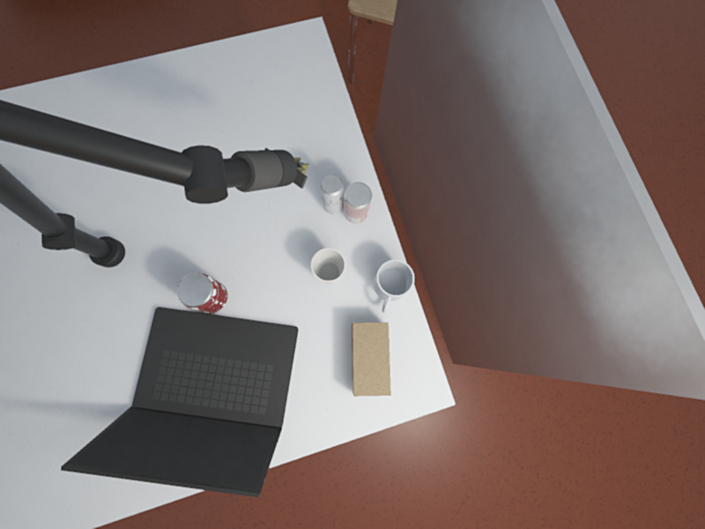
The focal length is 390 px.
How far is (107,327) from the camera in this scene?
94.1cm

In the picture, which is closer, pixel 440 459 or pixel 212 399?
pixel 212 399

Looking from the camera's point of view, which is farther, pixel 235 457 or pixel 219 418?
pixel 219 418

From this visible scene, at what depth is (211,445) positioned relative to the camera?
2.615ft

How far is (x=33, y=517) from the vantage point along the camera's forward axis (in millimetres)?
852

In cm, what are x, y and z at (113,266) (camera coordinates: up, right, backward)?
(-0.5, -59.2, -96.5)

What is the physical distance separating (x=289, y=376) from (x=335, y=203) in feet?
1.40

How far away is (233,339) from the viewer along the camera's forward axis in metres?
0.94

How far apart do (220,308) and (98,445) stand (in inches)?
13.95

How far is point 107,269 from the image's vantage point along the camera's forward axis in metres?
0.97

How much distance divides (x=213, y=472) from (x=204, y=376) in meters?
0.24

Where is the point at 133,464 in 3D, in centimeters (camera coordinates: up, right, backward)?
(-36.5, -40.1, -71.3)

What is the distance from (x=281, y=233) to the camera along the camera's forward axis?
1.01 metres

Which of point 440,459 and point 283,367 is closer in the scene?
point 283,367

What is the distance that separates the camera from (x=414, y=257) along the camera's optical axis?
6.043ft

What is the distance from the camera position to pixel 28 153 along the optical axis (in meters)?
1.03

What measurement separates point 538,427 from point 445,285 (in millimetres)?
793
